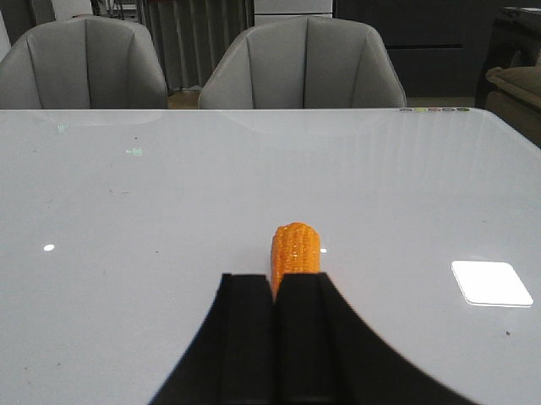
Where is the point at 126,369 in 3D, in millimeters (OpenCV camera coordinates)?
(-105, 131, 311)

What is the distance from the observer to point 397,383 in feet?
0.238

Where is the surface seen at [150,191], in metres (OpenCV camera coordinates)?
(-0.157, -0.001, 0.561)

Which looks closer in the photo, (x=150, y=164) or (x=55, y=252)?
(x=55, y=252)

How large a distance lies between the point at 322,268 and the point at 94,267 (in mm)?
227

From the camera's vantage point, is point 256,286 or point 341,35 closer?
point 256,286

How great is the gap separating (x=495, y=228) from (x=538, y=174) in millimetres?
181

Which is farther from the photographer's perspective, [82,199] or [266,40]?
[266,40]

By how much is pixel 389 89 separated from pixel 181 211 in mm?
604

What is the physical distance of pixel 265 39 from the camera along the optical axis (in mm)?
1006

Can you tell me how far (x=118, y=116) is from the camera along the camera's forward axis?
34.13 inches

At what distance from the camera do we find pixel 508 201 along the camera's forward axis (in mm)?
517

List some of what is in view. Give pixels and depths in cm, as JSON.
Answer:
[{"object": "corn", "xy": [296, 246], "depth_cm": 36.7}]

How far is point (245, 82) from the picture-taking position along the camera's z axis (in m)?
1.009

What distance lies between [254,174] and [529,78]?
122.8cm

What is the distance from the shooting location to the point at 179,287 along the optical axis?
0.389 meters

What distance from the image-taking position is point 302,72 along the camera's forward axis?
1.022 m

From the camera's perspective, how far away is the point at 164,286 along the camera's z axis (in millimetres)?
391
